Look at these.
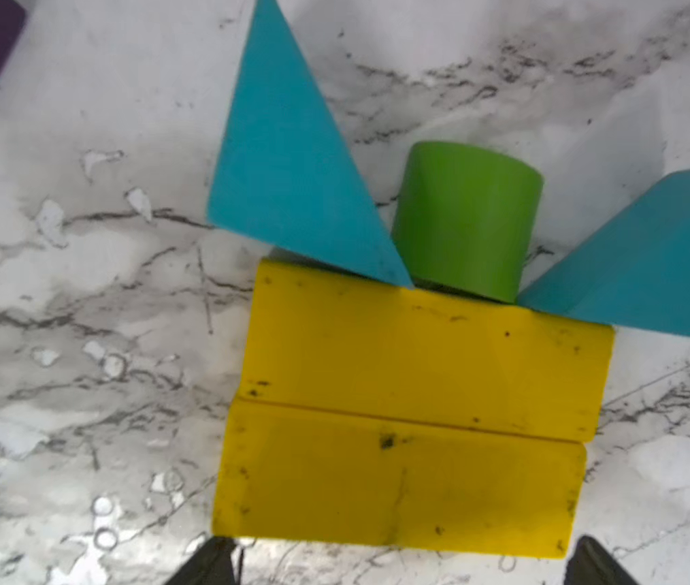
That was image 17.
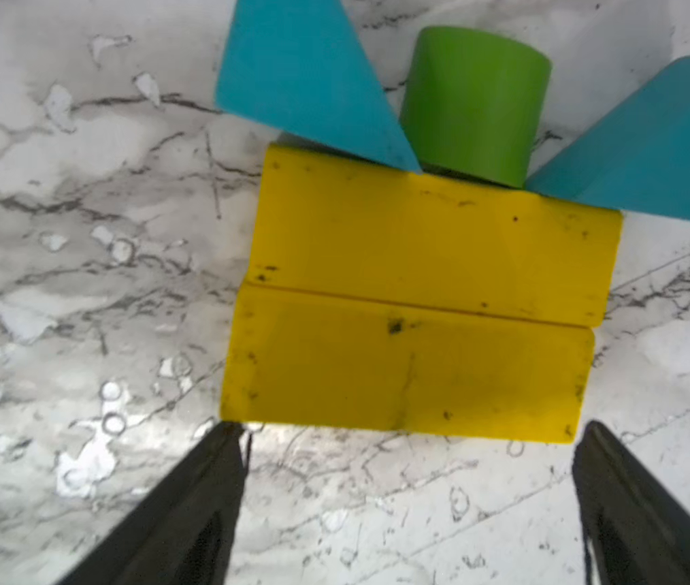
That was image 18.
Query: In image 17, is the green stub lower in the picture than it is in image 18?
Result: yes
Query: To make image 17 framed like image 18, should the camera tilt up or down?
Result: down
